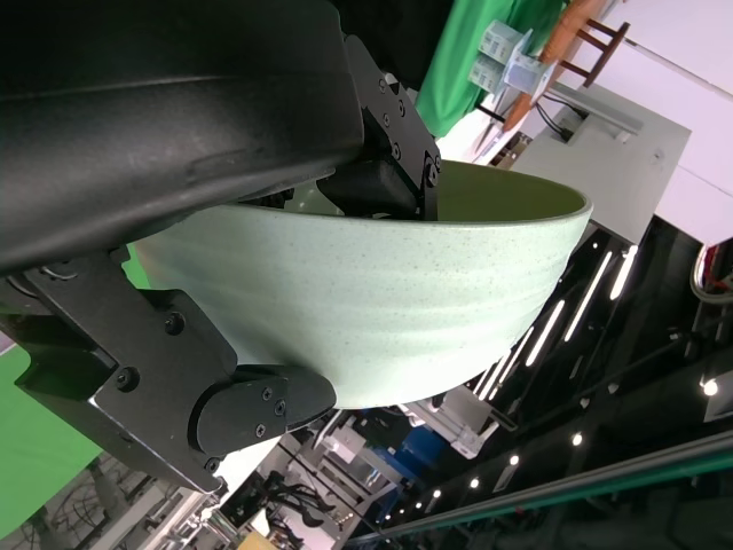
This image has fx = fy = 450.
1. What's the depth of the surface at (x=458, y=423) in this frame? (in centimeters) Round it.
253 cm.
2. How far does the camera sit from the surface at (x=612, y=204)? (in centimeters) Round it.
108 cm.
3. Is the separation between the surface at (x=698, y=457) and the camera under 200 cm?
No.
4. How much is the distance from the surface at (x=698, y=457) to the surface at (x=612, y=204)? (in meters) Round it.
3.03 m.
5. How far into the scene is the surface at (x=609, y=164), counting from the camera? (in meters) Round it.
1.14 m.
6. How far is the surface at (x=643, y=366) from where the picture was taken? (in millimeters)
4479 mm.
